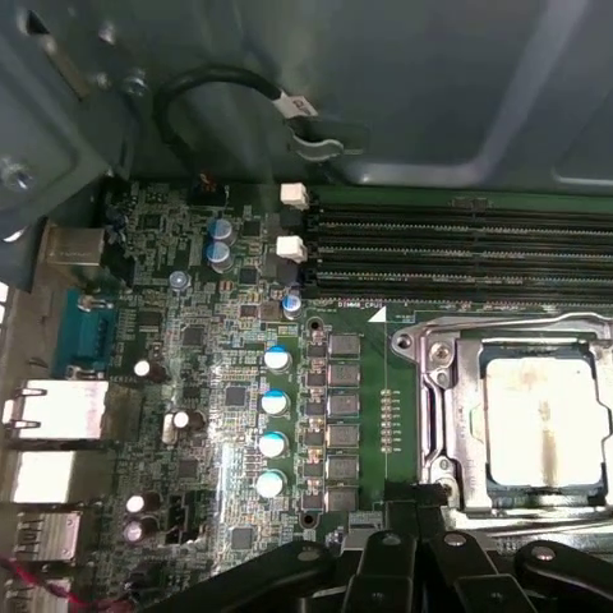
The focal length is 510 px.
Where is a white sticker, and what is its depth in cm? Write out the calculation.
Pixel: (289, 105)
Edges: (275, 105), (312, 105)
Size in the image = 312 − 275 = 37 px
Real size ≈ 1.2 cm
Depth = focal length × real size / size in the image = 510 × 1.2 / 37 = 16.5 cm
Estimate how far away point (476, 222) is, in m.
0.20
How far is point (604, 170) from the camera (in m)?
0.20
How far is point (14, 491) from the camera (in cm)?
13.9
